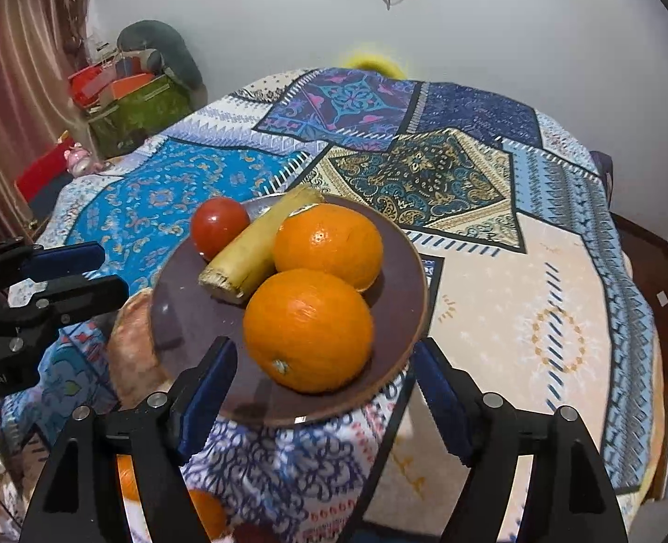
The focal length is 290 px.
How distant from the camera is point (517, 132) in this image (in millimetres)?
320

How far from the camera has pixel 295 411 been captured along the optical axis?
13.4 cm

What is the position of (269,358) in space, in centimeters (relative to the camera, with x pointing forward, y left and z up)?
(12.3, 2.9, -3.9)

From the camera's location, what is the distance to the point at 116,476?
5.1 centimetres

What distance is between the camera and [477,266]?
0.679 feet

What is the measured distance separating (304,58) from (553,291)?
130.3cm

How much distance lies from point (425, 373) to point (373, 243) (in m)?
0.086

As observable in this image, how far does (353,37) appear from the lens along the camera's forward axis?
2.929 feet

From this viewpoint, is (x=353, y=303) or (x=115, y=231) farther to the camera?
(x=115, y=231)

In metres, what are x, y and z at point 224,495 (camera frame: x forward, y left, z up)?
(0.116, 0.060, -0.126)

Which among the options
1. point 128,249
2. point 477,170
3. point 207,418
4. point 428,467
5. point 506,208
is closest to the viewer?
point 207,418

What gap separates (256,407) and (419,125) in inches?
15.51

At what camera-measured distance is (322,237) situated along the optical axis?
0.154 metres

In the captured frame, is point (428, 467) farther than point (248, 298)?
No

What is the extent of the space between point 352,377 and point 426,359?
50 mm

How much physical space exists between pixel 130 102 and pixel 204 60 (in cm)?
44.2

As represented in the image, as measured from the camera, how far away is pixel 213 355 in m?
0.094

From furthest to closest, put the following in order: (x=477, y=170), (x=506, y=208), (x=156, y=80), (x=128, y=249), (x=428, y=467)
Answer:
(x=156, y=80) > (x=477, y=170) > (x=506, y=208) > (x=128, y=249) > (x=428, y=467)

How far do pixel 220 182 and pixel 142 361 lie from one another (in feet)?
0.729

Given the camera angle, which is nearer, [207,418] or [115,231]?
[207,418]

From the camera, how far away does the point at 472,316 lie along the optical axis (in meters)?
0.181

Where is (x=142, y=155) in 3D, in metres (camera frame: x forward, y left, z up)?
(0.354, 0.301, 0.185)

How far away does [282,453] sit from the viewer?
132 mm
